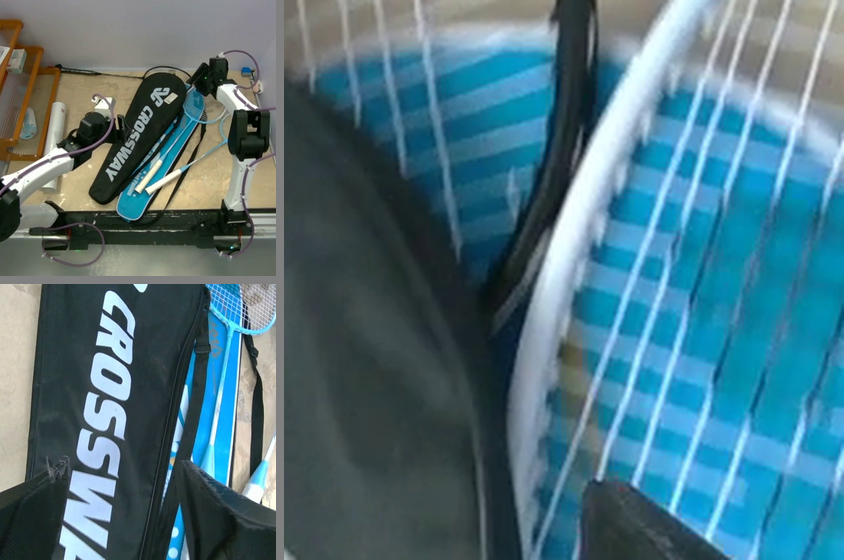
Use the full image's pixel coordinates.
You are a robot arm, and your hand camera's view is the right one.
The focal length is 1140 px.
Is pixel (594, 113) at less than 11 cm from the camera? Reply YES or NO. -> NO
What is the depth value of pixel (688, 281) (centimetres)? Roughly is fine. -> 21 cm
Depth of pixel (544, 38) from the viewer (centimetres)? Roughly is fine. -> 22 cm
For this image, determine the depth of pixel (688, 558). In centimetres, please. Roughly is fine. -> 11 cm
